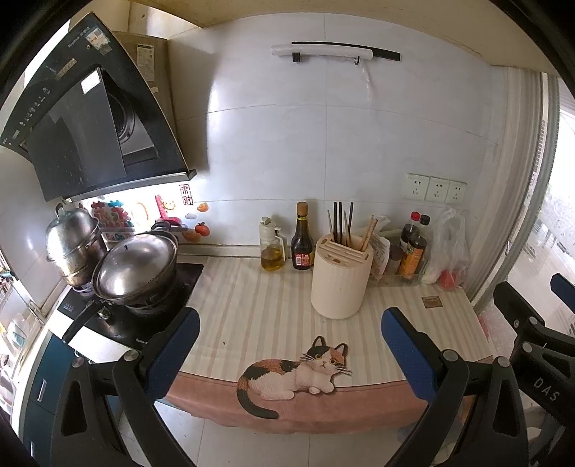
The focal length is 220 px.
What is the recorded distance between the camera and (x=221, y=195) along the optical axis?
2.228 ft

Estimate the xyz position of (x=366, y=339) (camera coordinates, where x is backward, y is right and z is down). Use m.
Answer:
(-0.521, 0.202, 0.253)

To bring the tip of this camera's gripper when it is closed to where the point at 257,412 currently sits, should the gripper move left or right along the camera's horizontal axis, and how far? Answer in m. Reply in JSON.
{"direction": "left", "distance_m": 0.071}

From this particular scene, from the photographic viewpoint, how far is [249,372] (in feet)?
1.51

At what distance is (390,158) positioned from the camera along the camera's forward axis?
1.851ft

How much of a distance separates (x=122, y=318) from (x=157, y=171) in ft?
1.61

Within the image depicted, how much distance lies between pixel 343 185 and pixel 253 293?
432 mm

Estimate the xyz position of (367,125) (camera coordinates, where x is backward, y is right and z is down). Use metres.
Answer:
(-0.515, 0.212, -0.325)

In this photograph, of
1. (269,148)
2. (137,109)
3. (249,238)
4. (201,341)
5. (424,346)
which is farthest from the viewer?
(249,238)

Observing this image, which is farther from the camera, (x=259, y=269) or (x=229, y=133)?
(x=259, y=269)

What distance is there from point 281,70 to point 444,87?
0.47 metres

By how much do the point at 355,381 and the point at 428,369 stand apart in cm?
47.3

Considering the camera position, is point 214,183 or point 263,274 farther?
point 263,274

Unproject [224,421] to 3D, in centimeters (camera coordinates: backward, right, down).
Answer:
(-40.5, -16.6, 44.8)

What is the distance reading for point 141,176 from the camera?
0.54 meters

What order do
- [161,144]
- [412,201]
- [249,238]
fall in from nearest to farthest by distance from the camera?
[161,144] < [412,201] < [249,238]

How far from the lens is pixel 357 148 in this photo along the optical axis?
1.832 feet

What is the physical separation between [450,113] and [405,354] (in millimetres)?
711

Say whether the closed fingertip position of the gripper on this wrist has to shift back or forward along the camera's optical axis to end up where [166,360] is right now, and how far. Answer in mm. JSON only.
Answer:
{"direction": "back", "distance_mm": 65}

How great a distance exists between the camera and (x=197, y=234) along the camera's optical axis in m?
0.78

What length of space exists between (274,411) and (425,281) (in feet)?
1.98

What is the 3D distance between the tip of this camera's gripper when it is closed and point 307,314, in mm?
500

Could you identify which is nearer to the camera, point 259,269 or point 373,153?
point 373,153

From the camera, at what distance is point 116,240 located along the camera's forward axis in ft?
2.74

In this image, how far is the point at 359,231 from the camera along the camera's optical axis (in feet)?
2.24

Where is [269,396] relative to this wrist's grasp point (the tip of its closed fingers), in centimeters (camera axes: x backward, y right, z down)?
(-28.0, -4.6, 30.8)

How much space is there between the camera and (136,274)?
528 mm
